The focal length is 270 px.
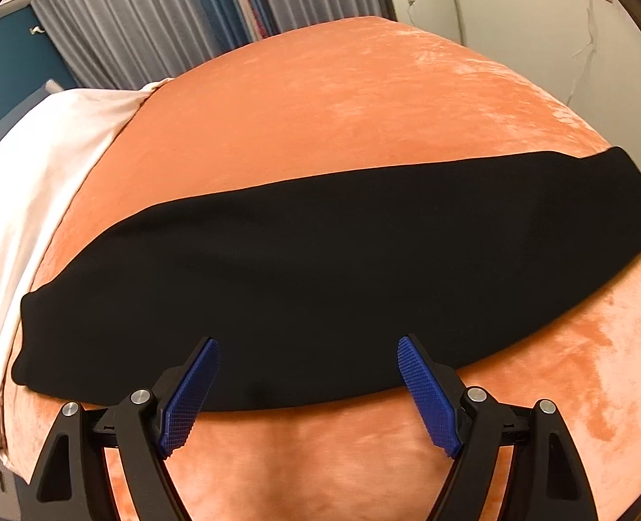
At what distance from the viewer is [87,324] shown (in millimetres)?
198

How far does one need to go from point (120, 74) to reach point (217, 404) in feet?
7.56

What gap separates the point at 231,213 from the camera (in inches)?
8.75

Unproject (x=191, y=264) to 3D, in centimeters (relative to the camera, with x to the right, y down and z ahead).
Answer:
(-10.4, 0.3, 20.3)

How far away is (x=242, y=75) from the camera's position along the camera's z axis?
583 millimetres

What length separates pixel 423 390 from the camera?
8.4 centimetres

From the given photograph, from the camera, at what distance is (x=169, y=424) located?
0.06m

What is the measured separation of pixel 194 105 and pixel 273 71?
8.24 inches

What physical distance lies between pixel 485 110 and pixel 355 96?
0.18 metres

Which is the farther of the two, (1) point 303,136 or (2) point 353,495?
(1) point 303,136

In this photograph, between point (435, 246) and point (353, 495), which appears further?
point (435, 246)

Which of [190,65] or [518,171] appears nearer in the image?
[518,171]

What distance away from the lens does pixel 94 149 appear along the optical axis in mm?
599

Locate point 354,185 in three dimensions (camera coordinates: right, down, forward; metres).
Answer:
(0.027, -0.058, 0.206)

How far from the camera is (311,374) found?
140 millimetres

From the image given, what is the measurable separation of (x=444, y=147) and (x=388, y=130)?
68 mm

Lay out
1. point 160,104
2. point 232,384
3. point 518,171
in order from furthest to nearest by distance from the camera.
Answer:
1. point 160,104
2. point 518,171
3. point 232,384

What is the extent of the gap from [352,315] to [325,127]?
0.24 meters

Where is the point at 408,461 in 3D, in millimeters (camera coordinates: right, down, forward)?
(47, 104, 108)

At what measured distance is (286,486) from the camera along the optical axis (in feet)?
0.36

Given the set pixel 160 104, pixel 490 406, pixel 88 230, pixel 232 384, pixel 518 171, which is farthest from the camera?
pixel 160 104

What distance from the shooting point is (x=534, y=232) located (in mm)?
149

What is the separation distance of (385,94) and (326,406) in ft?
1.24
